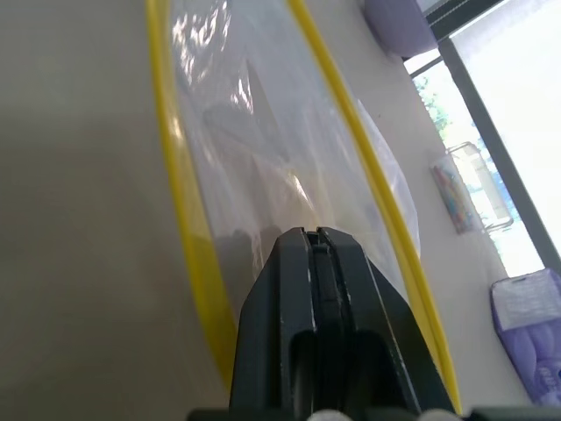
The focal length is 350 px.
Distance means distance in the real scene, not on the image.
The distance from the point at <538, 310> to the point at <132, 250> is 15.0 inches.
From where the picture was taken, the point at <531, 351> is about 12.4 inches away.
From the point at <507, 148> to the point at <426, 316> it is 29.7 inches.
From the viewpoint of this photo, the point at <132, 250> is 3.2 inches away.
